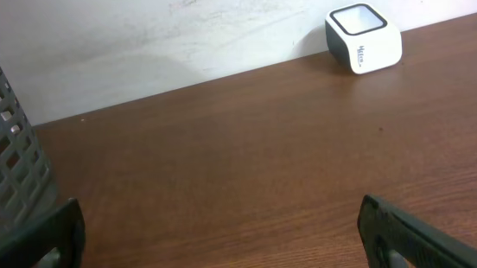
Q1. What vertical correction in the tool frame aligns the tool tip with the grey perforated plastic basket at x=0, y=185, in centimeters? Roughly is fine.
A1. Down by 14 centimeters.

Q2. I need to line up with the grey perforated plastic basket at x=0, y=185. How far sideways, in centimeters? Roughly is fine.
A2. Left by 25 centimeters.

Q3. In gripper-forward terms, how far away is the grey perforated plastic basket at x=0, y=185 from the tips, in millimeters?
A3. Around 170 millimeters.

